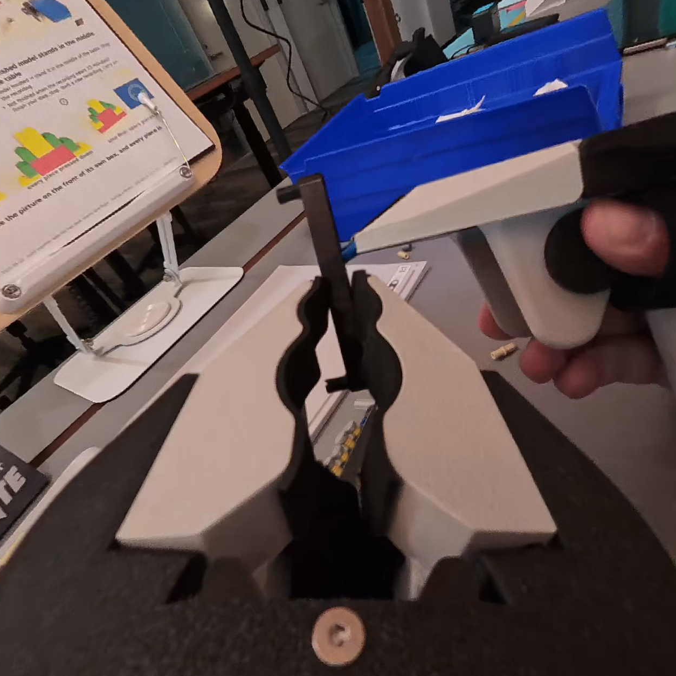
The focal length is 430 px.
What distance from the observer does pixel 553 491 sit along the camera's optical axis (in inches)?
2.76

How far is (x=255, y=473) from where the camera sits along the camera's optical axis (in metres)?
0.074

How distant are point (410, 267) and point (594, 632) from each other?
0.353 metres

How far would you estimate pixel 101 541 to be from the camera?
6.4 centimetres

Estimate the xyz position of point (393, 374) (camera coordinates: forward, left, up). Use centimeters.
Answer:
(9.7, -1.3, -0.8)

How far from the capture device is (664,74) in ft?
1.586

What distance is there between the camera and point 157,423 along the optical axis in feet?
0.274

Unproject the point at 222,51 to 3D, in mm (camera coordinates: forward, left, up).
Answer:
(4247, 1119, 2800)

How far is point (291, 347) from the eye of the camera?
0.337ft

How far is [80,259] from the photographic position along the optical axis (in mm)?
385

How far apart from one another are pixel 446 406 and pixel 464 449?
0.036 ft

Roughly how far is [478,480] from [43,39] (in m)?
0.538

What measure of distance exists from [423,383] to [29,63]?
1.628 feet

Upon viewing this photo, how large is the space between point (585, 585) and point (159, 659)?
5.4 cm

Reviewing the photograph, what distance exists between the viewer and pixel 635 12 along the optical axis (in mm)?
673

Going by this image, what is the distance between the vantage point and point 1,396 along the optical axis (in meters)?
2.234

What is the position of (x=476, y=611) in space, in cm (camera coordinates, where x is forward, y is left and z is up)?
(5.2, -1.7, -3.3)
